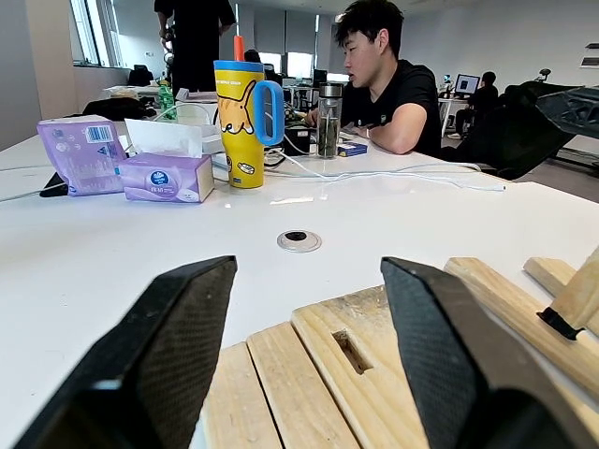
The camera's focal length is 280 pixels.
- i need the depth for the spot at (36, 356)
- approx. 0.20 m
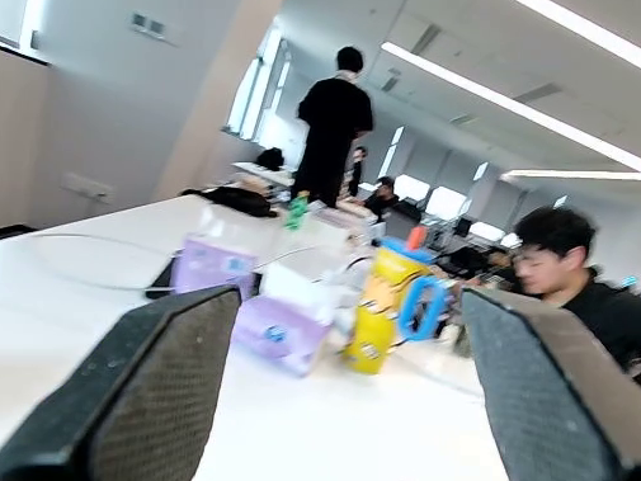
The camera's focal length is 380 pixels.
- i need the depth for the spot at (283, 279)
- approx. 0.54 m
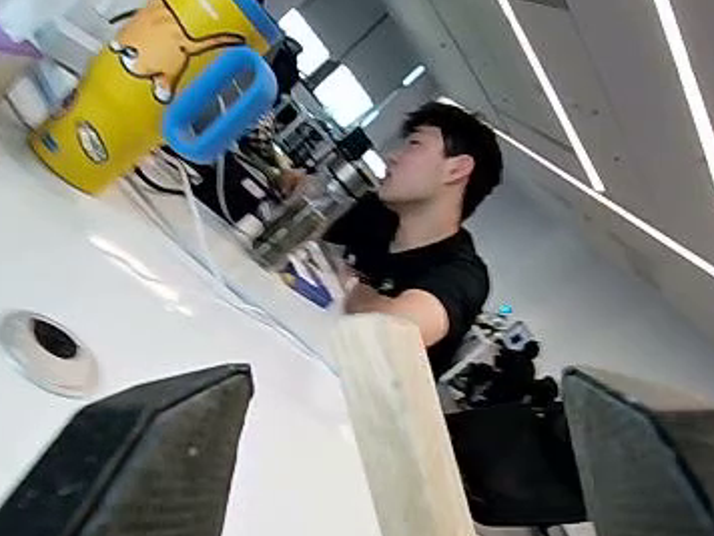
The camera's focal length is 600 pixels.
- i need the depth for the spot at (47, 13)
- approx. 0.45 m
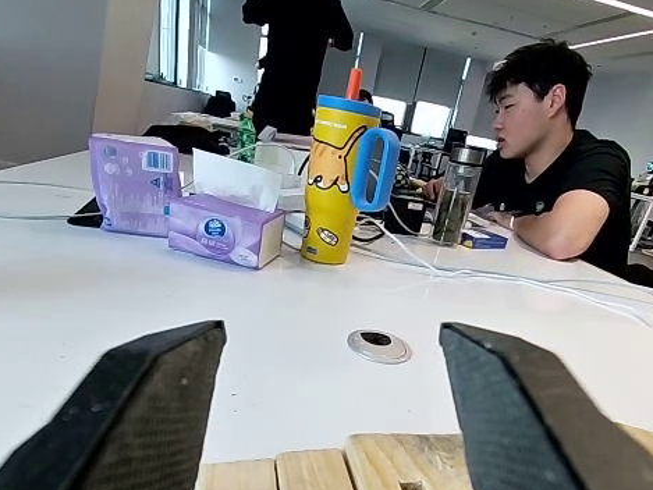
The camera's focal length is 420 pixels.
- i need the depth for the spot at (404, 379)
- approx. 0.32 m
